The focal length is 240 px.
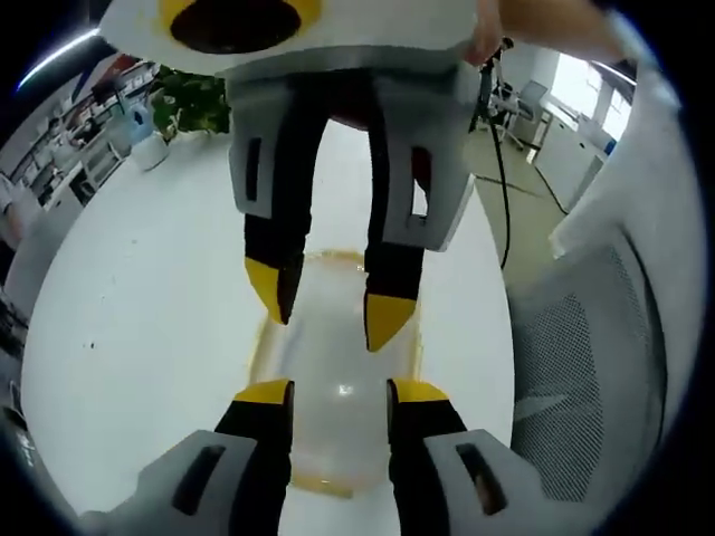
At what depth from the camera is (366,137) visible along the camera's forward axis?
44.7 centimetres

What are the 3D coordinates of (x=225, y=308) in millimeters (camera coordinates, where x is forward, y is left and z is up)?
(243, 148, -45)

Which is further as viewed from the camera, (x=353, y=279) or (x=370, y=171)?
(x=370, y=171)

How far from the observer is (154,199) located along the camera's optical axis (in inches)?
14.69

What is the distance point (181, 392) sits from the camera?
0.609 feet

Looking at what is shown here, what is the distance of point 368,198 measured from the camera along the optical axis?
339mm

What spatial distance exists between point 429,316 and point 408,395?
0.543 feet

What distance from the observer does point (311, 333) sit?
23.2cm

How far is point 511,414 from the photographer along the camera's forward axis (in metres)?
0.175

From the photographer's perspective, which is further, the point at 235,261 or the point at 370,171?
the point at 370,171

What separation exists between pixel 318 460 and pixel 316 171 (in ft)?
1.329

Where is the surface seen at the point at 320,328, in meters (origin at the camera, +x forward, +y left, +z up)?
(0.235, 0.034, -0.060)

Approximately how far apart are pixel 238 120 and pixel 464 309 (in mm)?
263

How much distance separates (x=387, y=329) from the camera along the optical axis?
106mm

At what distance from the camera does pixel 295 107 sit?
0.068 m

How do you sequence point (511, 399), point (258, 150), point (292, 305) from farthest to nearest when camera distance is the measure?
point (511, 399), point (292, 305), point (258, 150)

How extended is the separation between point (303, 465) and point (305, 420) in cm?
4.7
